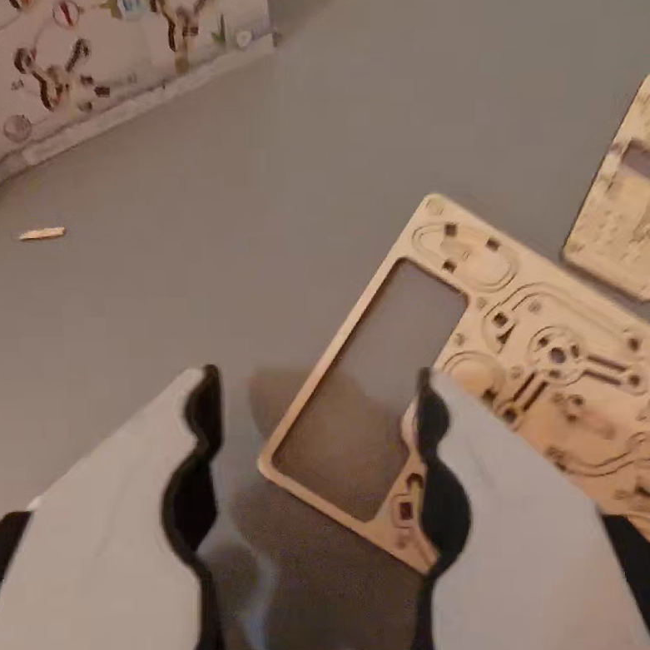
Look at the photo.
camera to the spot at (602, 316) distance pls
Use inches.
7.2 in

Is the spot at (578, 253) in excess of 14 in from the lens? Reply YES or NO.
NO

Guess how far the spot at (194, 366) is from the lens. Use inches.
6.6 in

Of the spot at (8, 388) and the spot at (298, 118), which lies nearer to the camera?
the spot at (8, 388)

